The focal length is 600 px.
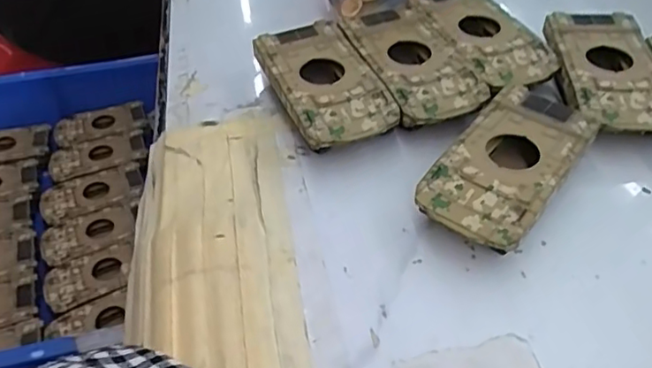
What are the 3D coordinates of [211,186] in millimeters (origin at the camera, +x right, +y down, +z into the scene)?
(-57, 1, 296)

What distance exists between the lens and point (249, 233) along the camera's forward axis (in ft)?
0.888

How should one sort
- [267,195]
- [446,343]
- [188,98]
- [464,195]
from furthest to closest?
[188,98], [267,195], [464,195], [446,343]

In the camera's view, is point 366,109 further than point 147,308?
Yes

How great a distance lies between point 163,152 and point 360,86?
0.110m

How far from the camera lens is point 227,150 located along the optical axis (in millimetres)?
316

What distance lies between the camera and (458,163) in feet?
0.892

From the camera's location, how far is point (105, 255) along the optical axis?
524 millimetres

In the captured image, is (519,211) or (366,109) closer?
(519,211)

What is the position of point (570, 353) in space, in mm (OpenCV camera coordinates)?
(95, 66, 233)

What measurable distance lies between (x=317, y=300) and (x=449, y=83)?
5.45 inches

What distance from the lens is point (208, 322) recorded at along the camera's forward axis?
9.28 inches

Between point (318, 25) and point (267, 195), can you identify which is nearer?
point (267, 195)

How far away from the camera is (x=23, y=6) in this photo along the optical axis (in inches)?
32.51

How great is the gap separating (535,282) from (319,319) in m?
0.094

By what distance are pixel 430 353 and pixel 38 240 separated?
0.430 meters

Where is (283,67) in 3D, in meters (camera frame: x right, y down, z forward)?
(-0.023, -0.064, 0.327)

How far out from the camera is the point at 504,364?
0.229 metres

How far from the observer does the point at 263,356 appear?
0.750ft

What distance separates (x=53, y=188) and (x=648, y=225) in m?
0.517

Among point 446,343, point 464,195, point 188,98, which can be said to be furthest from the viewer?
point 188,98

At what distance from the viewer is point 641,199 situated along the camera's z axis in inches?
11.24

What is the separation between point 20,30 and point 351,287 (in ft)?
2.595
